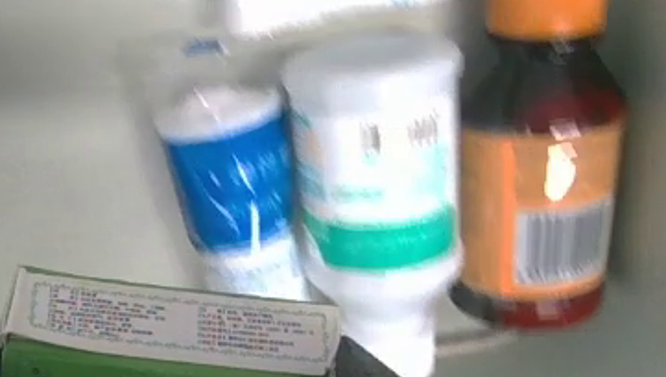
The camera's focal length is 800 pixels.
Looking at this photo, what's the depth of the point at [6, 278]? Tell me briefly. Roughly 23.6 cm from the viewpoint.
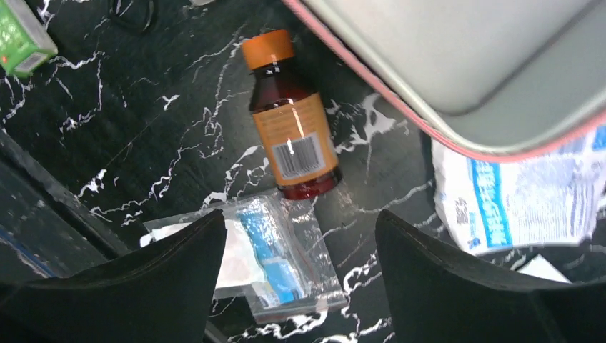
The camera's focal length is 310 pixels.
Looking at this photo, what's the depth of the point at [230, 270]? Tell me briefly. Roughly 25.9 cm from the viewpoint.
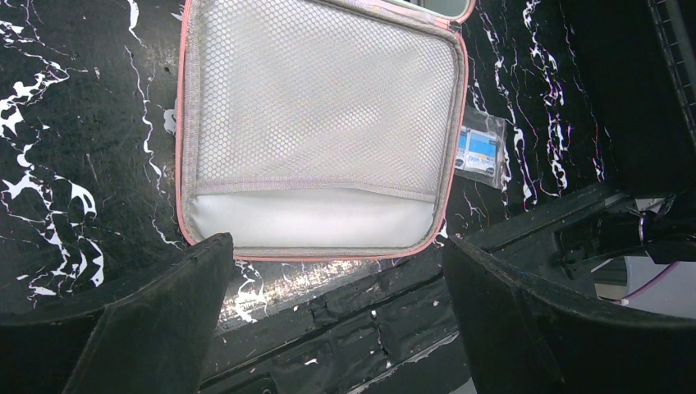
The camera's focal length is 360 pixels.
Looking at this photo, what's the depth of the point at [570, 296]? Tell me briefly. Roughly 8.5 cm from the viewpoint.
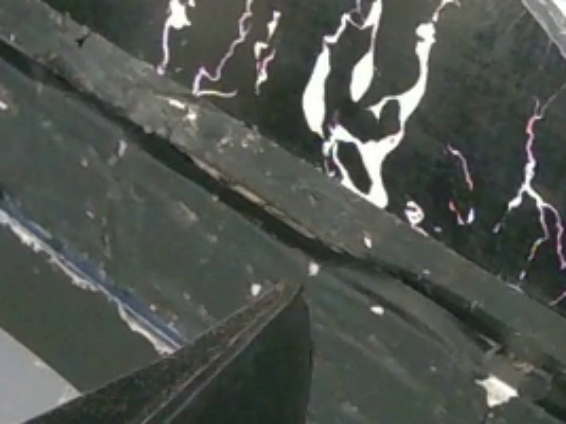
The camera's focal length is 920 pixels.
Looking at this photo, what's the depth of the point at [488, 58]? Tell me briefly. Roughly 24.0 cm from the viewpoint.
